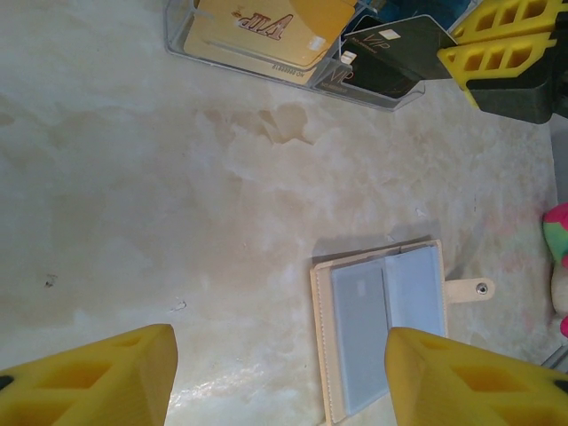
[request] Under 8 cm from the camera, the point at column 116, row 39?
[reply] no
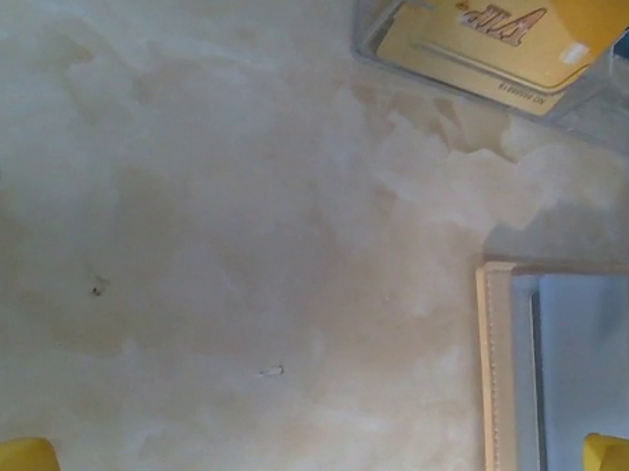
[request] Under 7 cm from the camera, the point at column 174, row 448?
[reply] no
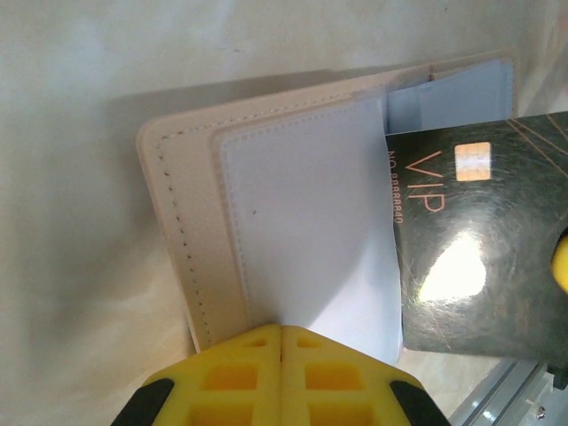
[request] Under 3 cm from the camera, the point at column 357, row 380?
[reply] no
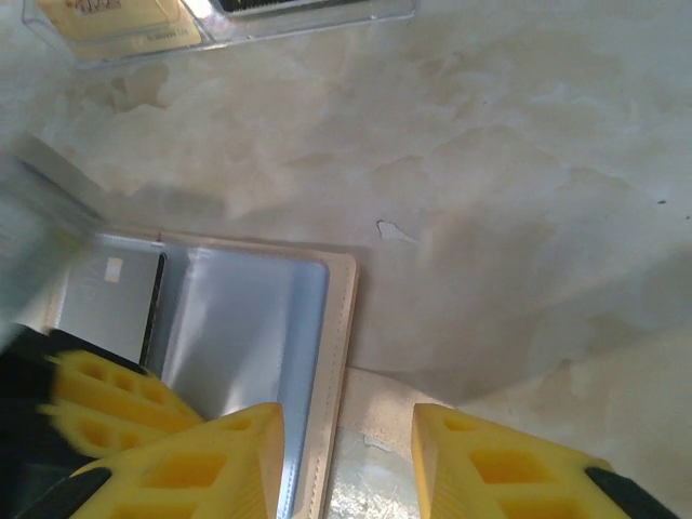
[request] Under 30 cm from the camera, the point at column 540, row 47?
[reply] yes
